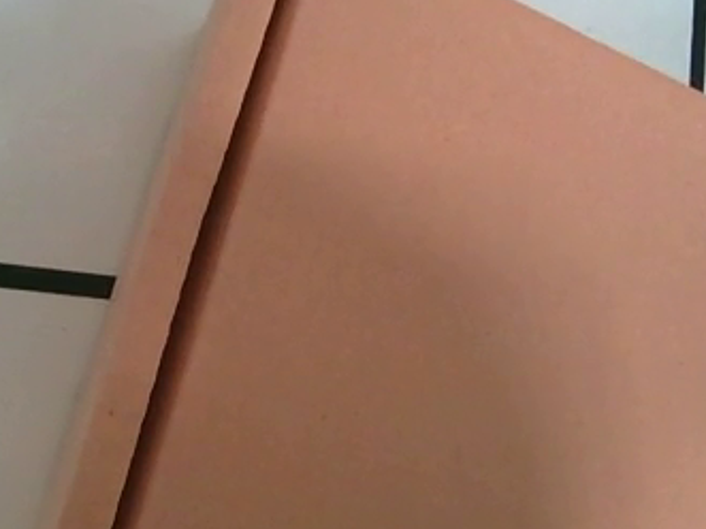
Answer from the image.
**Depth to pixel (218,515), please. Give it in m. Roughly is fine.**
0.10 m.

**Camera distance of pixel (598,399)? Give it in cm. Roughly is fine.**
12 cm or so.

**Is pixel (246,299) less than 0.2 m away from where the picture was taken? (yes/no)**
Yes.

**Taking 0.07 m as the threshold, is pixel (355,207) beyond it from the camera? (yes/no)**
Yes.

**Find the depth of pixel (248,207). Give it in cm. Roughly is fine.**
Approximately 10 cm.

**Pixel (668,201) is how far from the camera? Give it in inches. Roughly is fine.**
Pixel (668,201) sits about 5 in away.

